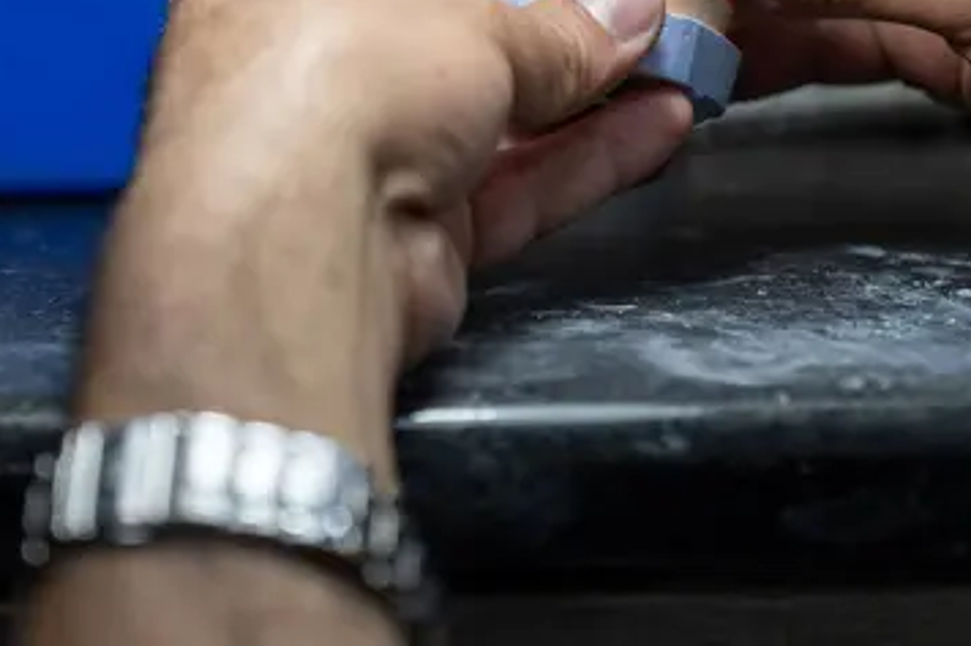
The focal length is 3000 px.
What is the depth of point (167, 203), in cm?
53.7
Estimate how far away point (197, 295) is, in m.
0.524
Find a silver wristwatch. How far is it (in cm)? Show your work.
Pixel: (225, 500)
Edge pixels: (39, 462), (415, 538)
Size in the image = sqrt((415 - 39)^2 + (538 - 462)^2) = 384 px
Physical size: about 6.5 cm
Depth = focal length * physical size / size in the image = 3000 * 6.5 / 384 = 50.8 cm
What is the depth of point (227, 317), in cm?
52.4
